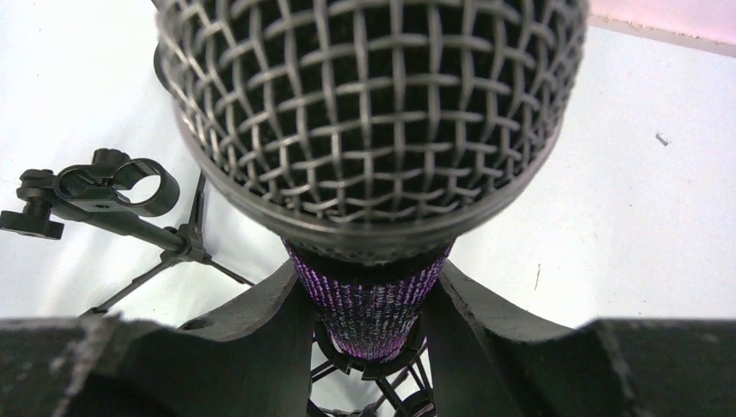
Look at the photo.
Camera-to-purple microphone at (x=364, y=122) range?
Answer:
Roughly 0.048 m.
For this image, determine the depth of the surface at (x=35, y=273).
Answer:
The camera is 0.377 m from the surface at (x=35, y=273).
Which of these two is further from the camera: the surface at (x=602, y=211), the surface at (x=217, y=373)?
Answer:
the surface at (x=602, y=211)
Tell me which of the surface at (x=287, y=312) and the surface at (x=674, y=102) is more distant from the lens.
Answer:
The surface at (x=674, y=102) is farther.
The surface at (x=609, y=191) further away than the surface at (x=469, y=294)? (yes/no)
Answer:
Yes.
